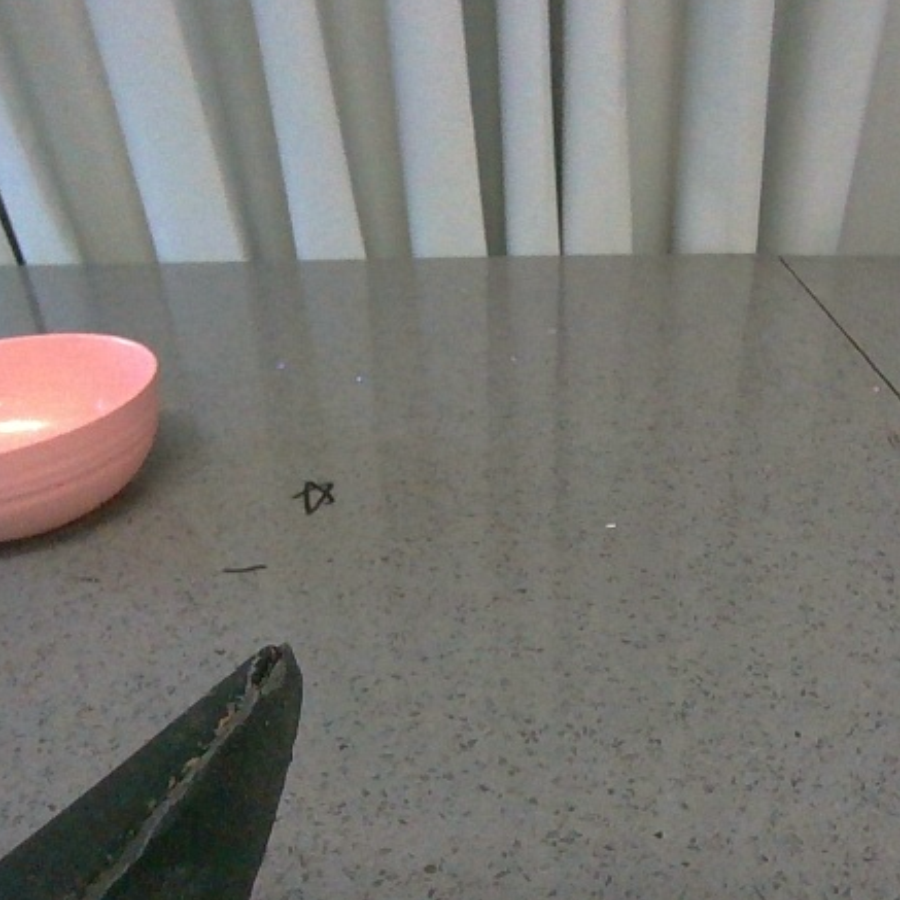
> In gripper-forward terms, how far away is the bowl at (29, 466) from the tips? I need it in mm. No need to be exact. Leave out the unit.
189
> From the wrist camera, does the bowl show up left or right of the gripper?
left
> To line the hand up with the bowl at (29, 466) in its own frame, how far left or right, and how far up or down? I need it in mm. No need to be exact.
200 to the left / 79 down
